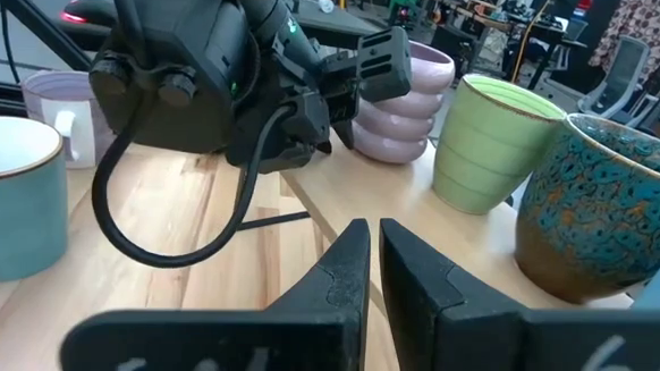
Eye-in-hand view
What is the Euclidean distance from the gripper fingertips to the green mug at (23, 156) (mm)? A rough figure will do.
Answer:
321 millimetres
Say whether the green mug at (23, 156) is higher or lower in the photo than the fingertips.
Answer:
higher
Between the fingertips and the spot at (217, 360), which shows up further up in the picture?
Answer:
the fingertips
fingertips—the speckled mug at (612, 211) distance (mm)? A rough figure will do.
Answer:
173 millimetres
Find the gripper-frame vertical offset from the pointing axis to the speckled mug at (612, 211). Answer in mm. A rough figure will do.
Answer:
39 millimetres down
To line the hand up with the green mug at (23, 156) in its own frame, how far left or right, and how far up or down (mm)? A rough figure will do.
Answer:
264 millimetres left / 37 millimetres down
